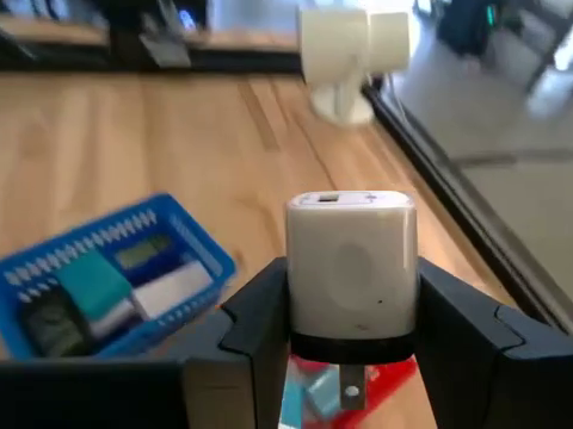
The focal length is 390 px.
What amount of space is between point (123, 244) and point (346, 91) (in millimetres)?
372

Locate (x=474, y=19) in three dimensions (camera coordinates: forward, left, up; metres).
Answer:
(2.921, -1.484, 1.542)

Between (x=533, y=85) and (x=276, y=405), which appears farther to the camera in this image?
(x=533, y=85)

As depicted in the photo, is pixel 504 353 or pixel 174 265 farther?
pixel 174 265

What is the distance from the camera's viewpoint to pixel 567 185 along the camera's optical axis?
2.127m

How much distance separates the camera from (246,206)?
450 millimetres

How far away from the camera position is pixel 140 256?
1.146ft

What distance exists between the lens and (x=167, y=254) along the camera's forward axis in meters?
0.358

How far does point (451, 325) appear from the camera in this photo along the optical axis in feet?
0.236

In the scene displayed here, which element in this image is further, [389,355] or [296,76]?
[296,76]

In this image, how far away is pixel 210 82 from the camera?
624 millimetres

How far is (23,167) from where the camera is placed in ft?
1.450

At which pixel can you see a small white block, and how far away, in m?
[352,277], 0.085 m

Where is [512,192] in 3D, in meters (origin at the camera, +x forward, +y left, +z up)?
(1.991, -1.218, 0.119)

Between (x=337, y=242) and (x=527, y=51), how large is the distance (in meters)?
3.800

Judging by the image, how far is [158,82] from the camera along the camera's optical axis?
1.977 ft

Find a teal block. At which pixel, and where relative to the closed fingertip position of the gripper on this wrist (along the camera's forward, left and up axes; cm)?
(91, 284), offset (20.1, 16.8, -3.6)

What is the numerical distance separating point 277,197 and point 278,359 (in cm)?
38.9

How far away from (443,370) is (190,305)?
254 mm
